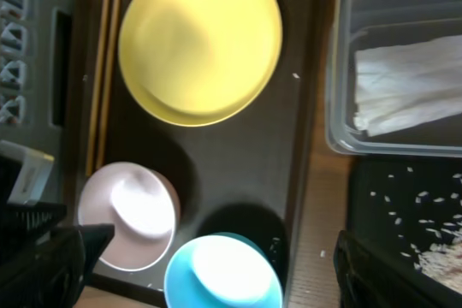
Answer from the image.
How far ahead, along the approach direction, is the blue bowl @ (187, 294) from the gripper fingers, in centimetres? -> 14.3 centimetres
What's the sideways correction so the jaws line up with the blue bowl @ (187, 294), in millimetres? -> Left by 21 millimetres
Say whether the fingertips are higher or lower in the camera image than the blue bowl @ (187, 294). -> Higher
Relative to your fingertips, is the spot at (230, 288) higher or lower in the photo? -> Lower
